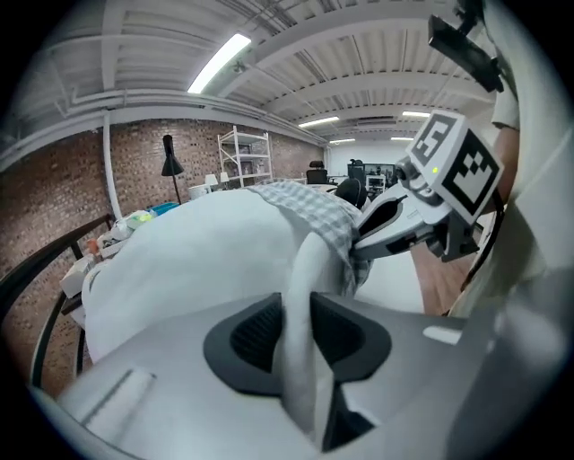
Judging by depth only, is the spot at (296, 134) nearer to the viewer than the spot at (374, 172)? (yes/no)
yes
Give the pixel coordinates of a black floor lamp.
(169, 162)
